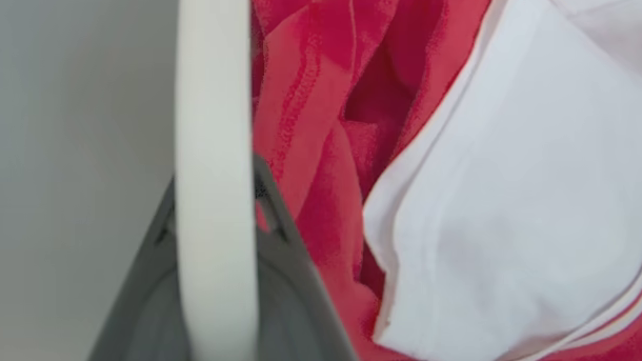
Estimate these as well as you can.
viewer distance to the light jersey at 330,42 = 13.6 cm
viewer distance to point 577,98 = 16.7 cm
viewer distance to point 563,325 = 17.6 cm
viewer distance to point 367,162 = 15.1 cm
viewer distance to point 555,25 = 15.8 cm
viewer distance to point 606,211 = 17.9 cm
